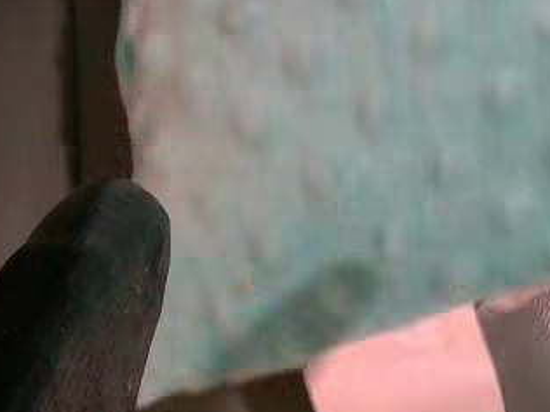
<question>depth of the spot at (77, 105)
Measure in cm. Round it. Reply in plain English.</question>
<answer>In camera coordinates, the spot at (77, 105) has a depth of 26 centimetres.</answer>
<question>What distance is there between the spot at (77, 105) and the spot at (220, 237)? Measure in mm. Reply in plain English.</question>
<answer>Measured in 3D, the distance from the spot at (77, 105) to the spot at (220, 237) is 115 millimetres.</answer>
